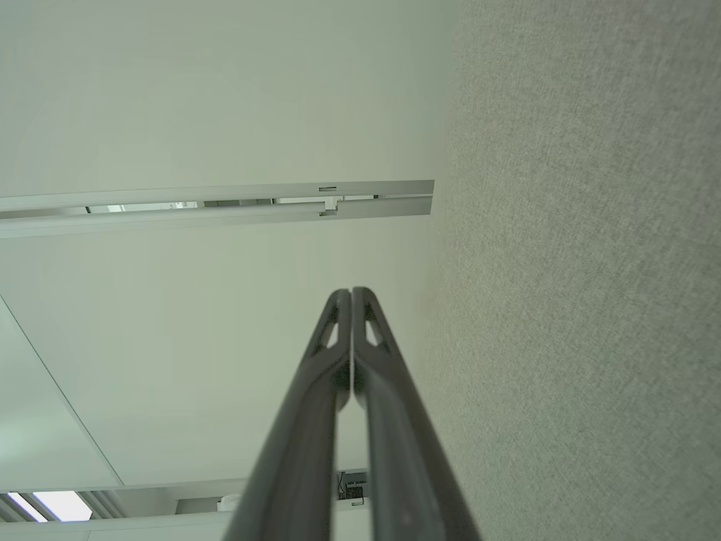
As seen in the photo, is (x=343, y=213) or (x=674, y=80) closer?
(x=674, y=80)

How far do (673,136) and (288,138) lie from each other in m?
0.63

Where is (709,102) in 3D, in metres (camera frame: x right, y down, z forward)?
(0.120, -0.058, 0.129)

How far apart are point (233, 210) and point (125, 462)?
101.4 centimetres

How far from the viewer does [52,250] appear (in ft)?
2.49

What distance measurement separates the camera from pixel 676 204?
143 mm

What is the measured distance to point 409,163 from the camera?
2.407ft

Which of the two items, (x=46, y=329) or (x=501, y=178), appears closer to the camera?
(x=501, y=178)

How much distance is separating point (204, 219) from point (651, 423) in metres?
0.76

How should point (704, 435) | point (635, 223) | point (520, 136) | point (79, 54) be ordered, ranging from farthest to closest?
1. point (79, 54)
2. point (520, 136)
3. point (635, 223)
4. point (704, 435)

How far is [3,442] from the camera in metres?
1.07

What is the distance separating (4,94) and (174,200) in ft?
1.10

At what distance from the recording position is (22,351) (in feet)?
2.92

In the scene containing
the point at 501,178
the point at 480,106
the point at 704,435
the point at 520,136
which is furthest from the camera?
the point at 480,106

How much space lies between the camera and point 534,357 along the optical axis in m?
0.24

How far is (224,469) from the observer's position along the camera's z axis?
4.036 feet

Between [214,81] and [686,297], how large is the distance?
69.8 centimetres

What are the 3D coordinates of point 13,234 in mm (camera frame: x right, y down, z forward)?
(-728, -77, 719)

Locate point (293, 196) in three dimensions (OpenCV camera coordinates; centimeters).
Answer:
(-13.7, -14.9, 74.6)

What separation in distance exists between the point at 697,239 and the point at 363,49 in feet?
2.02

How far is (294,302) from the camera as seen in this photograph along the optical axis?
2.915 feet

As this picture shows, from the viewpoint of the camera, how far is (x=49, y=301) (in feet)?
2.71

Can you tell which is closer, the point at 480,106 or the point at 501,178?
the point at 501,178
